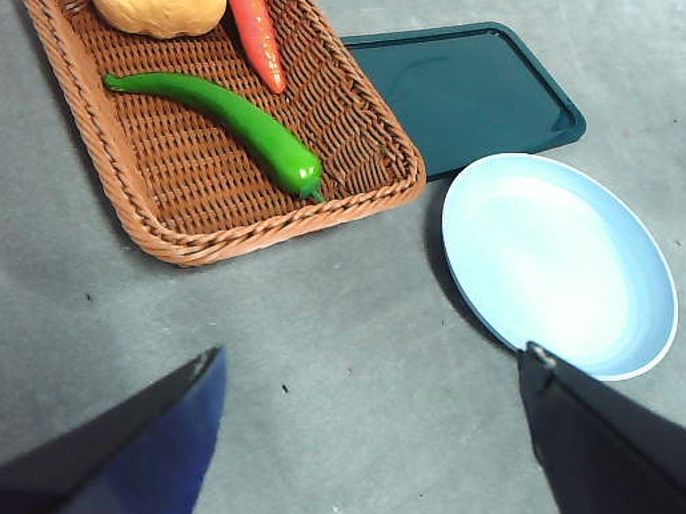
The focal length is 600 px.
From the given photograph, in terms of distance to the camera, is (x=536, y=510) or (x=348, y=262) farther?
(x=348, y=262)

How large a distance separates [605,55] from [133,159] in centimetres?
54.2

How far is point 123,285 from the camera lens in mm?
365

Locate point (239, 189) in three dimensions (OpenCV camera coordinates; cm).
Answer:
(-7.0, -4.6, 41.2)

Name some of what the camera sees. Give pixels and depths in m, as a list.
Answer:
- light blue plate (558,265): 0.474 m
- dark green tray (465,93): 0.556 m
- wicker basket (153,219): 0.316 m
- pepper (251,124): 0.412 m

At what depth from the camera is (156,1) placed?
42.3cm

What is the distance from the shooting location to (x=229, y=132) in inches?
17.09

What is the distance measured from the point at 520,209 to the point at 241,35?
0.260m

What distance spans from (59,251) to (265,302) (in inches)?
4.85

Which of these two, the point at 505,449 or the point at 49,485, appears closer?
the point at 49,485

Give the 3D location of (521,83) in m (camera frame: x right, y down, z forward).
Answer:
(0.178, -0.174, 0.592)

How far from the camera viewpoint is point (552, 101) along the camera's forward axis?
23.24 inches

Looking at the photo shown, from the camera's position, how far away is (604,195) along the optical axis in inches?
20.04

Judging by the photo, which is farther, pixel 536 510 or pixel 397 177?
pixel 397 177

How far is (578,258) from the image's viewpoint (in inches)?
19.13

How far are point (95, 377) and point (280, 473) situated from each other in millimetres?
111

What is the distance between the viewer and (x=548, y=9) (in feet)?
2.272

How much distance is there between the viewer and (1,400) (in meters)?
0.315
